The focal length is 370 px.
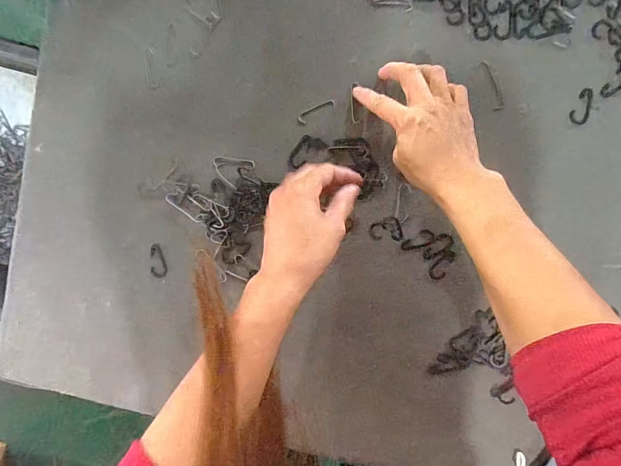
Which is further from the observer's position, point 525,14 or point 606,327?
point 525,14

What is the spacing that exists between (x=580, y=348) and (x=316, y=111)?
300mm

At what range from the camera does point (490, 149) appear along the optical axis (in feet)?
1.274

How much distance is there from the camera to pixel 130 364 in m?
0.412

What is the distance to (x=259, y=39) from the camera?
0.379 meters

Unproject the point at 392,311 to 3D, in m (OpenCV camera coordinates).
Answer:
(0.092, 0.089, 0.419)

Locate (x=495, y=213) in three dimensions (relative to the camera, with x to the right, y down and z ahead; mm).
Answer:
(139, -15, 278)

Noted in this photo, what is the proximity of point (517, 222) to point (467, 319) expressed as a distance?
0.168 m

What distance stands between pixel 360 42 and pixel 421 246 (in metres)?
0.222

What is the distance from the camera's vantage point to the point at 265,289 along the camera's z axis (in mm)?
268

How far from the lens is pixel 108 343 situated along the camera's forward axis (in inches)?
16.36

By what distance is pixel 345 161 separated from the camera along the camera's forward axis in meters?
0.388

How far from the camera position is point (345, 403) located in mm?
427

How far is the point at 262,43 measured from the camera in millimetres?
379

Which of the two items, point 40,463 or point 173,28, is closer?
point 173,28

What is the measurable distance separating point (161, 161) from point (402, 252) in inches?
10.94

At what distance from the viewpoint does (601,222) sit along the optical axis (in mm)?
399

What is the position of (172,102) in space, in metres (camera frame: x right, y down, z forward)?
(-0.145, -0.137, 0.390)

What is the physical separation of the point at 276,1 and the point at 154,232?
26.9cm

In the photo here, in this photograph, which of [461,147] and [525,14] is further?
[525,14]

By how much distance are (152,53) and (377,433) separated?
487 mm

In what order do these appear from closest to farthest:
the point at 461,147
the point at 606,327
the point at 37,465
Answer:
the point at 606,327 < the point at 461,147 < the point at 37,465

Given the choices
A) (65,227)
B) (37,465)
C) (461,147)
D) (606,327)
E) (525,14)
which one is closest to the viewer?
(606,327)
